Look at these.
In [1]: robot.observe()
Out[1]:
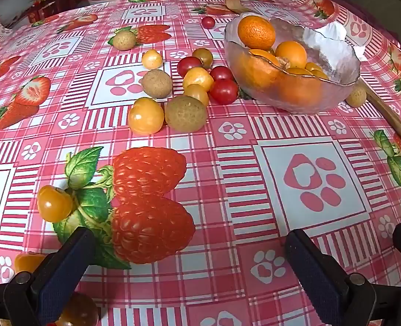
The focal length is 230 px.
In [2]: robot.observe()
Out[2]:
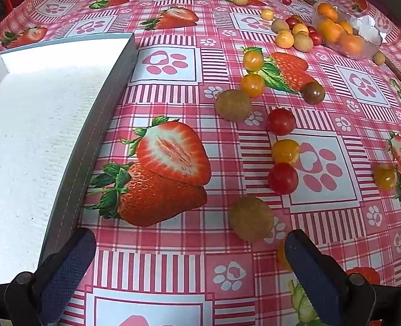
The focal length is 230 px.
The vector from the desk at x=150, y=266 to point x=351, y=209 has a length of 152 mm.
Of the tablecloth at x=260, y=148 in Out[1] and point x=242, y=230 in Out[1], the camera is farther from the tablecloth at x=260, y=148 in Out[1].
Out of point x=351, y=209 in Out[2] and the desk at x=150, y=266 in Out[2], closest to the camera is the desk at x=150, y=266 in Out[2].
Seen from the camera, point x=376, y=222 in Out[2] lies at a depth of 141 mm.
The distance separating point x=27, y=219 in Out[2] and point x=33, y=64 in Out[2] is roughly 204 mm.
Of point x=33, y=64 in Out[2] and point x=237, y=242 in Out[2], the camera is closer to point x=237, y=242 in Out[2].
